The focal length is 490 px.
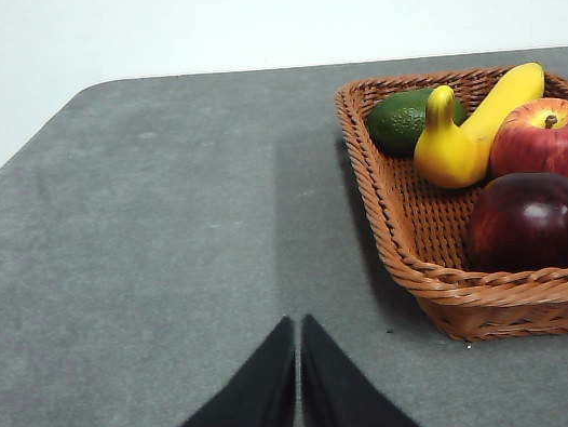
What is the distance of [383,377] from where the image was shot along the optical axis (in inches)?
9.77

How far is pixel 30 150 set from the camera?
524 millimetres

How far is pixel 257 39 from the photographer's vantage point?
0.69 meters

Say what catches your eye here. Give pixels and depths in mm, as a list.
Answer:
- basket [452,298]: 212 mm
- plum [528,222]: 248 mm
- yellow banana [474,127]: 356 mm
- green avocado [404,119]: 399 mm
- red apple [550,139]: 301 mm

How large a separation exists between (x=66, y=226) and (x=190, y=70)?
381 millimetres

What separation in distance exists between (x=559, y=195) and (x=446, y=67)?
0.46 m

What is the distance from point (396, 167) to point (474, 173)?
0.08m

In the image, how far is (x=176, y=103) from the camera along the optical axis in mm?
622

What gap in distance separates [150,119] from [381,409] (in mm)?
547

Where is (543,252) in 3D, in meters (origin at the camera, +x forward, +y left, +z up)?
(0.248, -0.132, -0.020)

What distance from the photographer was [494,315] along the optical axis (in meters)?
0.24

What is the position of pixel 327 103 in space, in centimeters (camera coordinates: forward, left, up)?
(58.1, -5.2, 13.1)

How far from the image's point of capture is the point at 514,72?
41.0 cm

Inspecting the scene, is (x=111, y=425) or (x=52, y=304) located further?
(x=52, y=304)

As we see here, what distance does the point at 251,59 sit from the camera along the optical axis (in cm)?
69.9

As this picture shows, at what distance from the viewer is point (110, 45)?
2.246 ft

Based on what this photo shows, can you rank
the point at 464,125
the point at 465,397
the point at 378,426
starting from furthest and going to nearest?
the point at 464,125
the point at 465,397
the point at 378,426

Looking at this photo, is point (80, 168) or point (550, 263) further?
point (80, 168)
